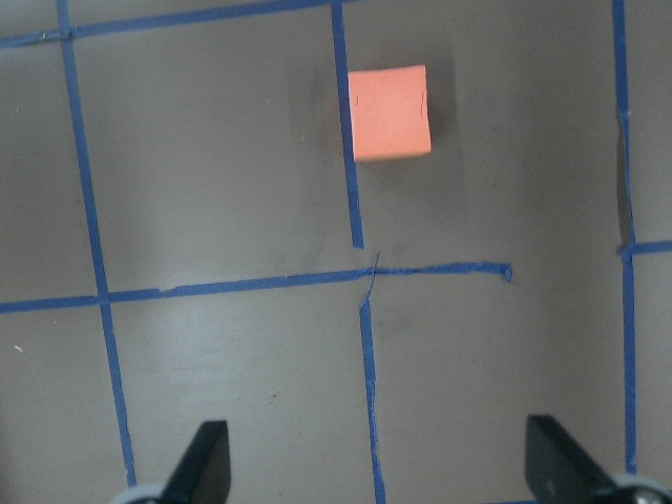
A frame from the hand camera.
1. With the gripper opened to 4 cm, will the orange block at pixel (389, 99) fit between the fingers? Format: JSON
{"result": false}
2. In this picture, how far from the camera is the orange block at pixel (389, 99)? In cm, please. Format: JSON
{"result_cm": 37.8}
